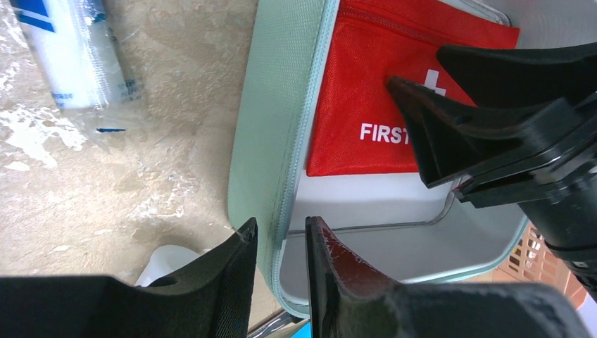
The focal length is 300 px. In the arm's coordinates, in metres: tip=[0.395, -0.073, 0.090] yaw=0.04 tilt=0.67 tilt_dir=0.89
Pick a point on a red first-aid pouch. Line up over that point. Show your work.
Red first-aid pouch: pixel (391, 34)
Spot straight below the gripper: (240, 173)
Offset right in the image ≈ 0.102 m
Offset up in the image ≈ 0.093 m
Image right, in the arm's axes = (cos(yaw), sin(yaw)) = (cos(0.04), sin(0.04)) = (0.999, 0.040)
Image up, in the arm's axes = (-sin(yaw), cos(yaw)) = (-0.040, 0.999)
Move = offset right × image right + offset up × image up = 0.102 × (0.999, 0.040) + 0.093 × (-0.040, 0.999) = (0.098, 0.097) m
New position = tip + move = (0.395, -0.073) + (0.098, 0.097) = (0.493, 0.024) m
Distance to move = √(0.098² + 0.097²) = 0.138 m
Already lined up (within 0.02 m)? 0.138 ≥ 0.02, so no
